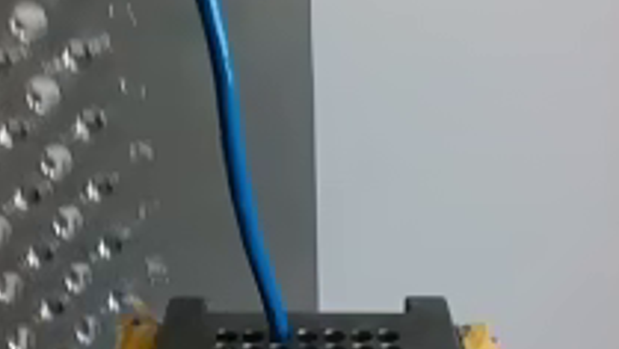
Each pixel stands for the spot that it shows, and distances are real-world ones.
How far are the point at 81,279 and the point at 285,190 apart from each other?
66 mm

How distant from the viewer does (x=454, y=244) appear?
1.087m

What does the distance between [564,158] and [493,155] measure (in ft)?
0.400

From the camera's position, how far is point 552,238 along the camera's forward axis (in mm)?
1152

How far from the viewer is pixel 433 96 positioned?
0.890m

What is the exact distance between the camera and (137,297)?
10.63 inches

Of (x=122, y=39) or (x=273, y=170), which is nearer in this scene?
(x=122, y=39)

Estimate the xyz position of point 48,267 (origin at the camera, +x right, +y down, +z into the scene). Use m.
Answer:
(-0.076, 0.027, 0.258)

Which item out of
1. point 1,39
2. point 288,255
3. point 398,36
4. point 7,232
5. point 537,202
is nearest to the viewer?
point 1,39

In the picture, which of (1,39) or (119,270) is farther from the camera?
(119,270)

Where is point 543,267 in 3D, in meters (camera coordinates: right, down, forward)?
(0.307, 0.123, 1.174)

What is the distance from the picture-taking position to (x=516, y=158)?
1.067 metres

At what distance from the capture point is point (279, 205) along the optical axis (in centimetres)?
26.6

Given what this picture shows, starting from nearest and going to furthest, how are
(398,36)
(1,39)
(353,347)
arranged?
(353,347) < (1,39) < (398,36)

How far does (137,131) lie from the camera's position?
9.62 inches

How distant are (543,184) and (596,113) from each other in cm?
10.4

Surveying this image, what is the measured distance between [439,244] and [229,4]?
87.0cm

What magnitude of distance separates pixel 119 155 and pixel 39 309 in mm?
57

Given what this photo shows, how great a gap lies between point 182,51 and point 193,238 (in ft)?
0.191

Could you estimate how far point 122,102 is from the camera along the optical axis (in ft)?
0.786

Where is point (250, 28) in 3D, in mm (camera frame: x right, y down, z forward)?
(-16, -39, 238)

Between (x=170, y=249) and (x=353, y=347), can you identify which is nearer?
(x=353, y=347)

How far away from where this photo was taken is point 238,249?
0.269 meters
